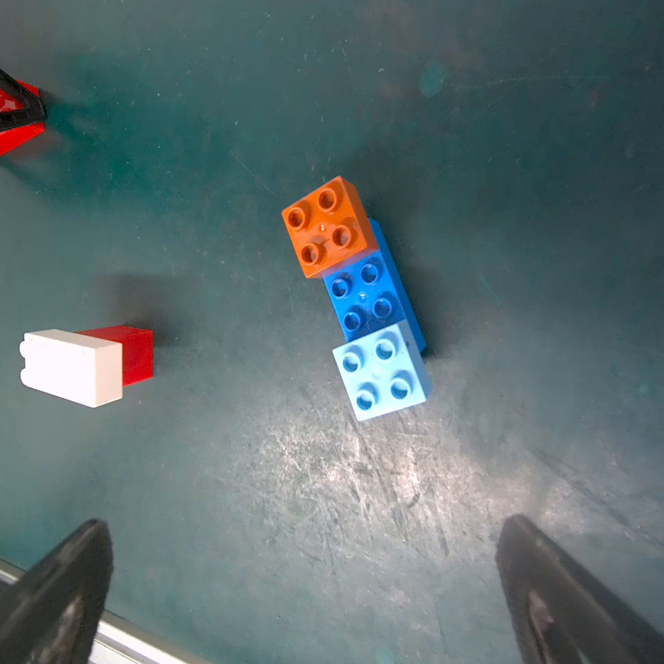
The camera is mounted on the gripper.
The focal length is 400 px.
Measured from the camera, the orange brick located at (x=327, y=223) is 7 inches away.
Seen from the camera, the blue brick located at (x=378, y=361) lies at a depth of 7 inches.
